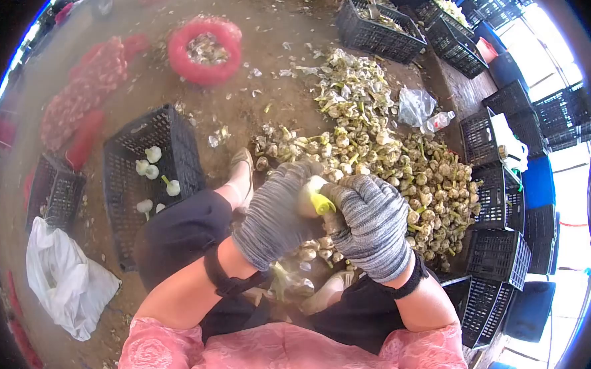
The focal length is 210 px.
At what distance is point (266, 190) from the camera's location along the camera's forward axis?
220 millimetres

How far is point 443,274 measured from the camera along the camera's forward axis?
712 mm

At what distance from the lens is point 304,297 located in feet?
1.98

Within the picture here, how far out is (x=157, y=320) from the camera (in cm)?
17.0

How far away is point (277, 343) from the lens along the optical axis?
24.0 cm

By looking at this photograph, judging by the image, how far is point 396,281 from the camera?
0.646ft

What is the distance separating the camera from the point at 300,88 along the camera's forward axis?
0.79 meters

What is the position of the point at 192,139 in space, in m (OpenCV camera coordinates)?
(-0.364, -0.168, 0.655)

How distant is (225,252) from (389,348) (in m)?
0.35

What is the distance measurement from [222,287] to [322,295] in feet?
1.46

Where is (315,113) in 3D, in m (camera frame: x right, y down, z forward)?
(0.077, -0.277, 0.759)

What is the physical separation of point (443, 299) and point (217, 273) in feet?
1.01

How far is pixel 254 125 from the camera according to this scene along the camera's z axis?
0.72 m

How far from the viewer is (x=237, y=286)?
0.20 metres

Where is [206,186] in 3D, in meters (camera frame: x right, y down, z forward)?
(-0.298, 0.002, 0.640)
